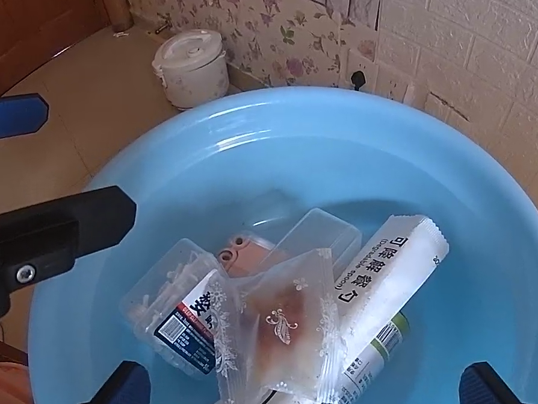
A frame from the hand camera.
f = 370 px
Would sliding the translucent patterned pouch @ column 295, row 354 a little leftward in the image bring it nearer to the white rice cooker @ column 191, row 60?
Yes
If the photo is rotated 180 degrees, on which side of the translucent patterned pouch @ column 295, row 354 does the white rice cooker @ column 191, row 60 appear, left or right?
Right
